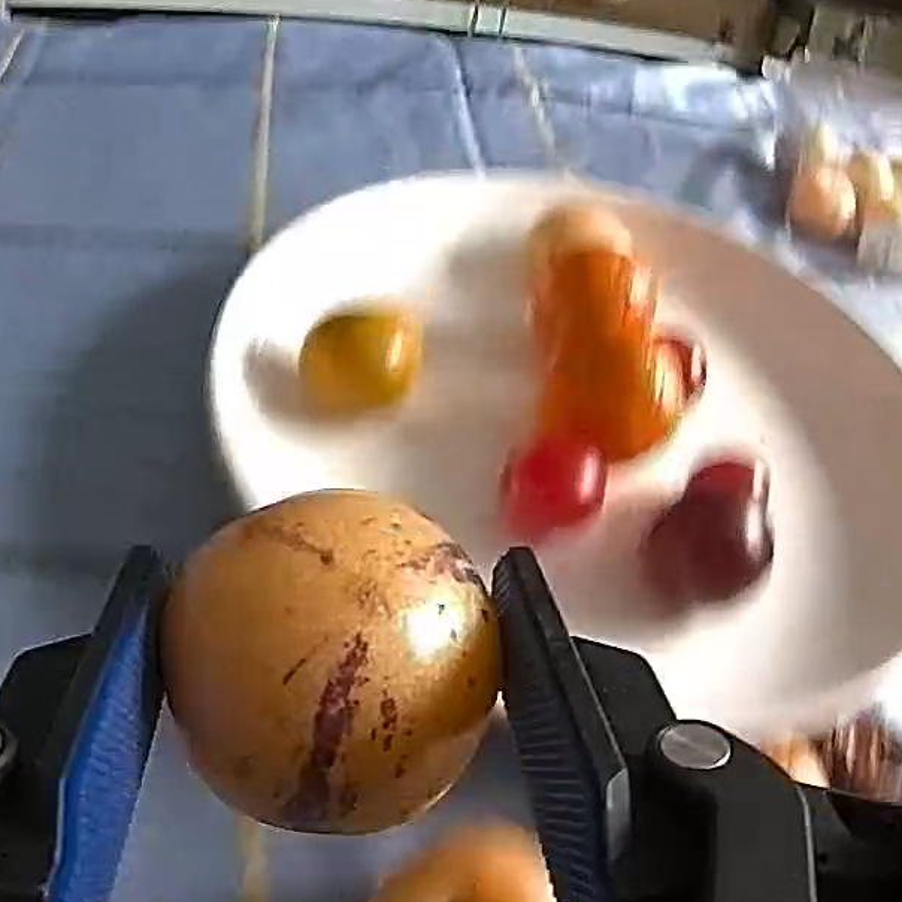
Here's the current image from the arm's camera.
Prompt: Is the white bowl at [851, 397] found to the left or right of the golden fruit at [326, 657] in this wrist-cam image?
1: right
2: left
Response: 1: right

Prompt: Is the golden fruit at [326, 657] thinner than 2.8 cm across?
1: No
2: Yes
Response: 1: No

Prompt: Pick farther or closer: relative to the camera, which way must the golden fruit at [326, 657] move to reach the white bowl at [851, 397]?
1: farther
2: closer
Response: 1: farther

Prompt: with the golden fruit at [326, 657] as reference, is the white bowl at [851, 397] up or down in the image
1: down
2: up
Response: 2: up

